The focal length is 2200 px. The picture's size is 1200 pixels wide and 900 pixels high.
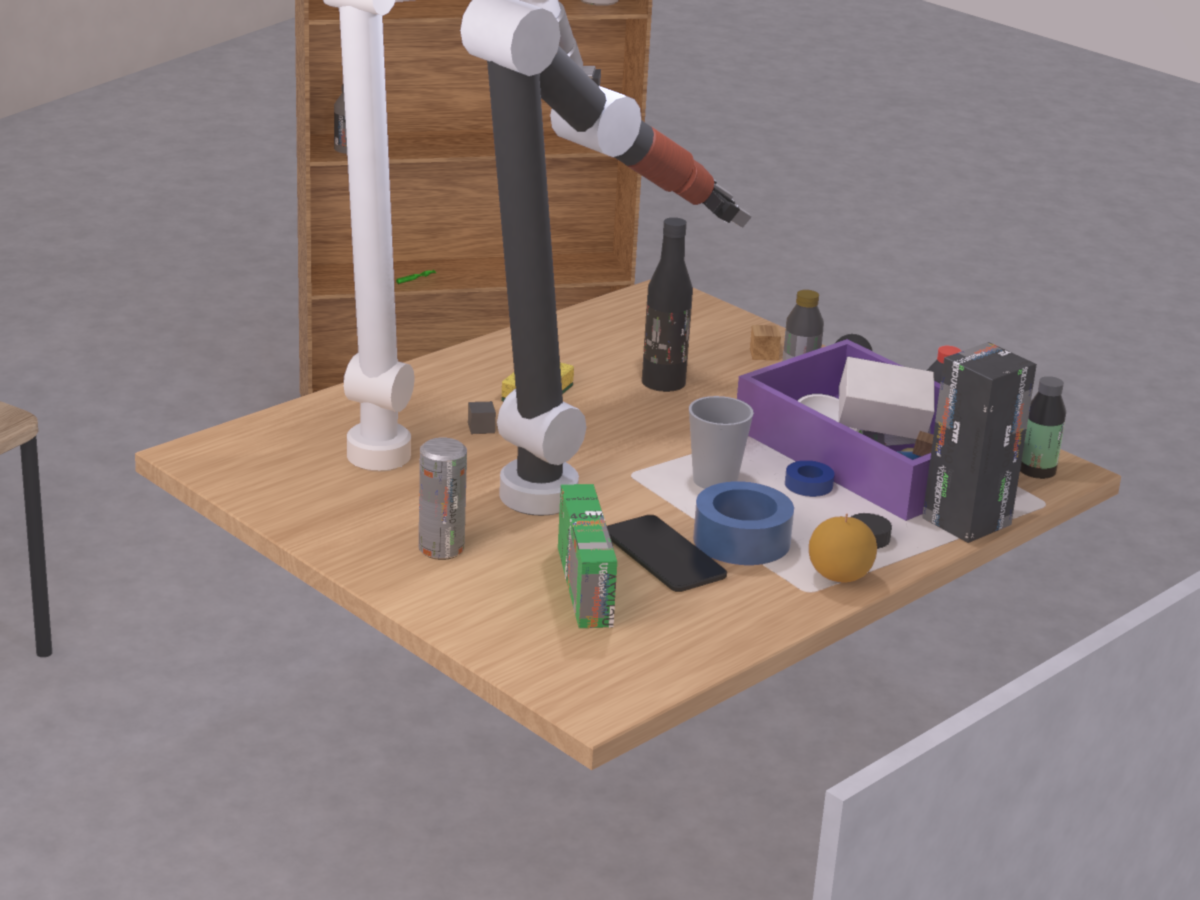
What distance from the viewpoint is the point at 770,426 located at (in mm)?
2786

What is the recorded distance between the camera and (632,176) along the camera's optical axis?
4.650 m

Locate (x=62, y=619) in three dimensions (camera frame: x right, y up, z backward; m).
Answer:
(-0.970, -0.306, -3.966)

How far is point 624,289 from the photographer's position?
10.596 feet

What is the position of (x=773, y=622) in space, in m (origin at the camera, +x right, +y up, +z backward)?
(0.191, -0.190, -2.424)

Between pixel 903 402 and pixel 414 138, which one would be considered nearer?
pixel 903 402

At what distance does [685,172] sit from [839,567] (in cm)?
51.8

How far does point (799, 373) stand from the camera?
2870 mm

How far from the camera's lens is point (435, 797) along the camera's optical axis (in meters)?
3.551

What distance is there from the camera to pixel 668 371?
2916 mm

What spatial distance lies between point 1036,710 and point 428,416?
99.3 cm

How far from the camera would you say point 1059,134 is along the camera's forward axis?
667.5cm

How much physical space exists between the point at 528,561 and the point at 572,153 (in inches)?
85.41

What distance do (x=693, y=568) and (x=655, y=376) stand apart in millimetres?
481

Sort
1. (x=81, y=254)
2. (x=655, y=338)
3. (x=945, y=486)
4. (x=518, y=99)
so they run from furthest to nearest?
(x=81, y=254), (x=655, y=338), (x=945, y=486), (x=518, y=99)

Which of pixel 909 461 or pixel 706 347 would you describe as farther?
pixel 706 347

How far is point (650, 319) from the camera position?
113.95 inches
